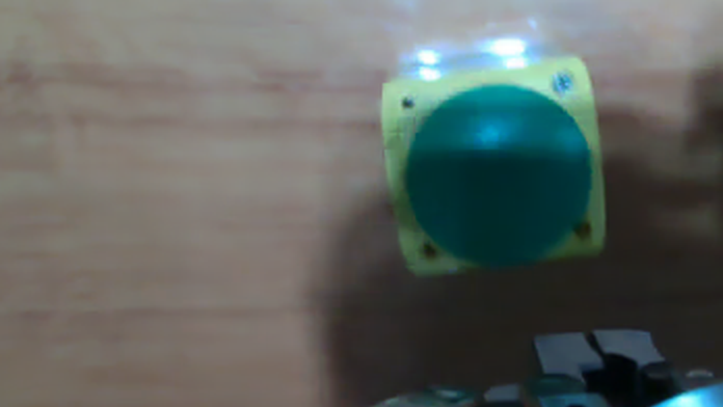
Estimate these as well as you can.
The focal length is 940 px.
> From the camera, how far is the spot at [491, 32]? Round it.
The range from the camera to the spot at [491, 32] is 15 inches.
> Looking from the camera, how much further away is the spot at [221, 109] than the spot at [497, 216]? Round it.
Relative to the camera, the spot at [221, 109] is deeper than the spot at [497, 216] by 4 inches.
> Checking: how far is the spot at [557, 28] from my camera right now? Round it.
Along the camera's viewing axis, the spot at [557, 28] is 15 inches out.
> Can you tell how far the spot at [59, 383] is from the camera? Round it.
The estimated depth of the spot at [59, 383] from the camera is 17 inches.
